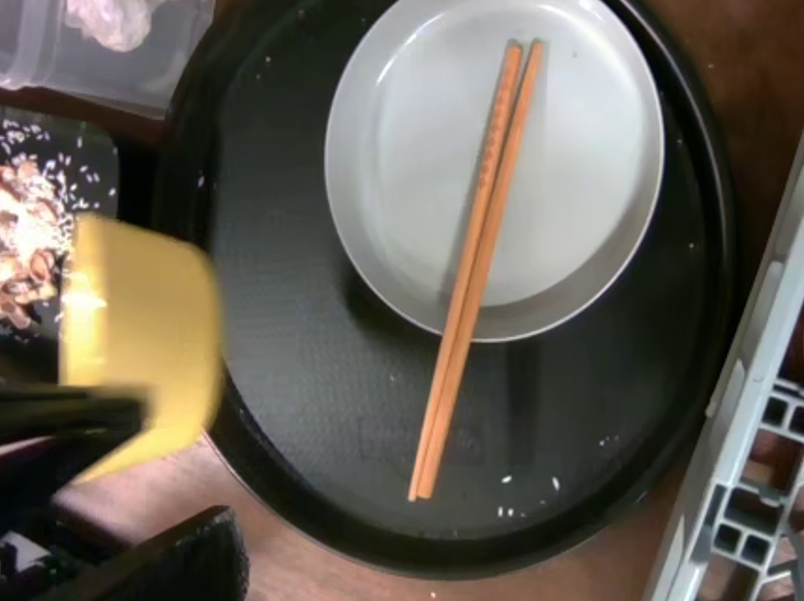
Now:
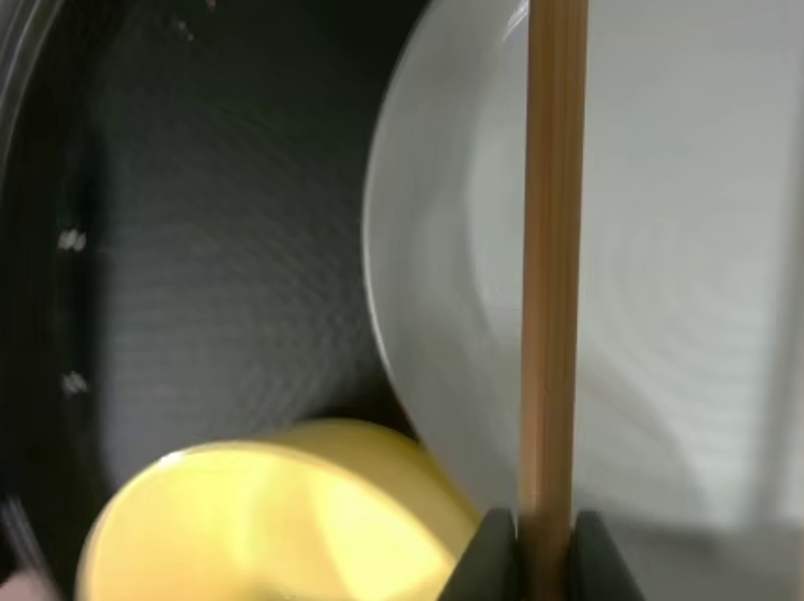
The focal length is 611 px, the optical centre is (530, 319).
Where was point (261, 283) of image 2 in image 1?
[287, 198]
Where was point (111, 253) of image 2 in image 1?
[218, 188]
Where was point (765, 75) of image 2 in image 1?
[497, 81]
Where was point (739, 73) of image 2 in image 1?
[487, 81]
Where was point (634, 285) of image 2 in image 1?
[450, 182]
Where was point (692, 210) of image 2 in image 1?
[472, 144]
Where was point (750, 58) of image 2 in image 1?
[491, 74]
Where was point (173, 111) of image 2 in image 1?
[251, 115]
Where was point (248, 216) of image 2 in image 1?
[282, 164]
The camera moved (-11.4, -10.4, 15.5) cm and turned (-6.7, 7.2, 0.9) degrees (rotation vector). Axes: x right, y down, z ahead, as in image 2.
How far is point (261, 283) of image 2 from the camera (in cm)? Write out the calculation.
Match in image 1: (287, 198)
Lens distortion: small
Without the rotation = (287, 198) rotated by (6.7, -7.2, -0.9) degrees = (180, 116)
Shift in y = 116 − 283 = -167 px
Pixels from centre = 116 − 319 = -203 px
Depth = (focal length × move down − pixels from centre × move ahead) ÷ shift = (611 × (-10.4) − (-203) × 15.5) ÷ (-167) = (-6354.4 − (-3146.5)) ÷ (-167) = -3207.9 ÷ (-167) = 19.2 cm
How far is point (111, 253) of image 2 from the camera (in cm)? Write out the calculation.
Match in image 1: (218, 188)
Lens distortion: small
Without the rotation = (218, 188) rotated by (6.7, -7.2, -0.9) degrees = (98, 103)
Shift in y = 103 − 253 = -150 px
Pixels from centre = 103 − 319 = -216 px
Depth = (focal length × move down − pixels from centre × move ahead) ÷ shift = (611 × (-10.4) − (-216) × 15.5) ÷ (-150) = (-6354.4 − (-3348)) ÷ (-150) = -3006.4 ÷ (-150) = 20.0 cm
